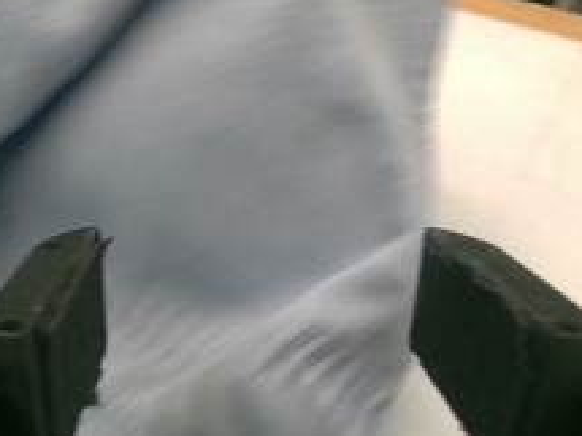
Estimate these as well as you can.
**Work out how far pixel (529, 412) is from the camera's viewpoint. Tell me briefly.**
The image puts pixel (529, 412) at a depth of 7.6 centimeters.

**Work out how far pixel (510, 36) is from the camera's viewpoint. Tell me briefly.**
The image puts pixel (510, 36) at a depth of 36.2 centimeters.

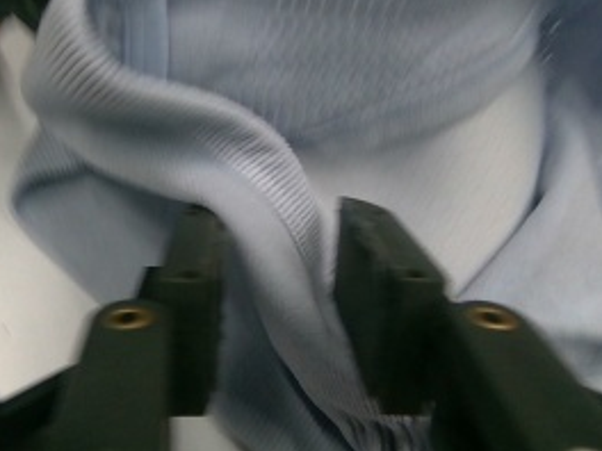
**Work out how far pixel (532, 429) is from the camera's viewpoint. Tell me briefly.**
The image puts pixel (532, 429) at a depth of 5.4 centimeters.

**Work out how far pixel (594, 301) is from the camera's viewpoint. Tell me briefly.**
The image puts pixel (594, 301) at a depth of 16.4 centimeters.

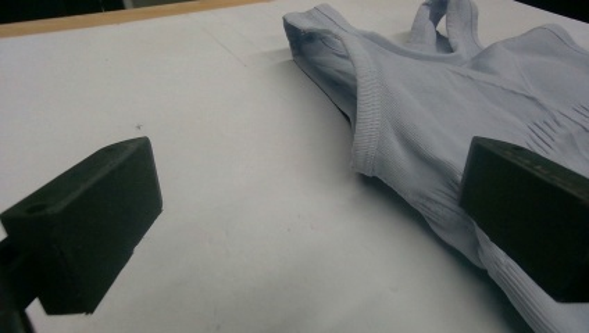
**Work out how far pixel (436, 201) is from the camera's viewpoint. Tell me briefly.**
The image puts pixel (436, 201) at a depth of 15.0 centimeters.

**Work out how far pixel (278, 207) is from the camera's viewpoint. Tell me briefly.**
The image puts pixel (278, 207) at a depth of 17.5 centimeters.

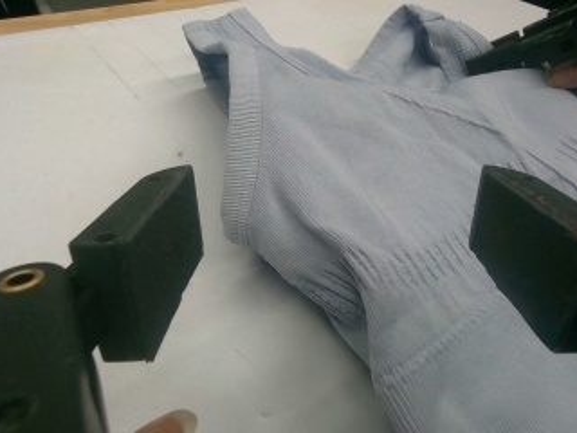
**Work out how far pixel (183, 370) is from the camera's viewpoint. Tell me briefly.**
The image puts pixel (183, 370) at a depth of 14.4 centimeters.

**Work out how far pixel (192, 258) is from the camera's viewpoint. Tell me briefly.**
The image puts pixel (192, 258) at a depth of 10.3 centimeters.

